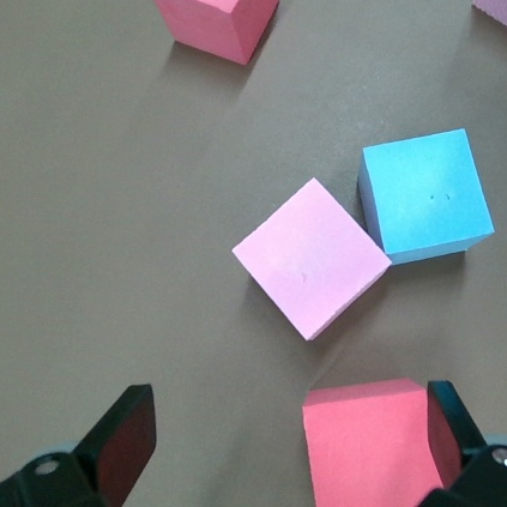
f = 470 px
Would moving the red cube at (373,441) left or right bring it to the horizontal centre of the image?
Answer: left
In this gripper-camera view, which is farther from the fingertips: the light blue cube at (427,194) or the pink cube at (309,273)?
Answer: the light blue cube
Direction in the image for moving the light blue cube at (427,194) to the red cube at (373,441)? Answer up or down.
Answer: down
